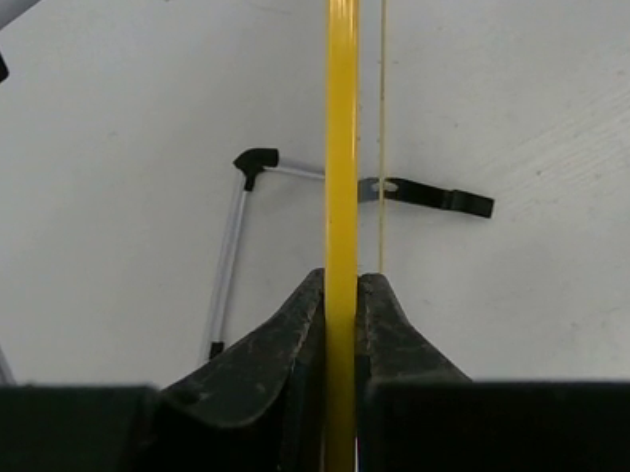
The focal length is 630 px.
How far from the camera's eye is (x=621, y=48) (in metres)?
0.378

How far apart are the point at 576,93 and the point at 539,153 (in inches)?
1.78

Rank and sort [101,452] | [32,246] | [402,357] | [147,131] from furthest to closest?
[32,246]
[147,131]
[402,357]
[101,452]

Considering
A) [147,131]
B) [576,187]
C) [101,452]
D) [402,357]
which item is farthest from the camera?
[147,131]

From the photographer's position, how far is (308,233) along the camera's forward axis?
1.456ft

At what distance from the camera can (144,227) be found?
485mm

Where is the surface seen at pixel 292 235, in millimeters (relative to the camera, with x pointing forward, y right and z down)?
(448, -15, -1)

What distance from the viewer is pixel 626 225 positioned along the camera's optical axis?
378mm

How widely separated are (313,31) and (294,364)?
387 mm

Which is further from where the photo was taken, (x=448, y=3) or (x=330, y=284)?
(x=448, y=3)

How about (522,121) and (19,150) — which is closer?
(522,121)

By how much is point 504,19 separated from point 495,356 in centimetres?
22.2

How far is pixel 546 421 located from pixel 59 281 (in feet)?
1.700

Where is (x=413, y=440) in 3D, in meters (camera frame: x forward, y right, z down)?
(0.037, 0.006, 0.012)

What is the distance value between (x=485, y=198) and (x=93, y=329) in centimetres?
31.3

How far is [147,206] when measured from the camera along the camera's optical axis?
484mm

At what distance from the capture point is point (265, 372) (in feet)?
0.286

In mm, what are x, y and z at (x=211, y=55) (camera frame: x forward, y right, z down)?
(467, -76, -134)

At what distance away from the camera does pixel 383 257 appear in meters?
0.427

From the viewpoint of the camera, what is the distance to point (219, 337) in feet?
1.526

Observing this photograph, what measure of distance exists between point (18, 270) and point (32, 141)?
0.104 m

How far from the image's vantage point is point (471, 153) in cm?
40.8

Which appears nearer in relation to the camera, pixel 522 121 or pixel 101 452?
pixel 101 452
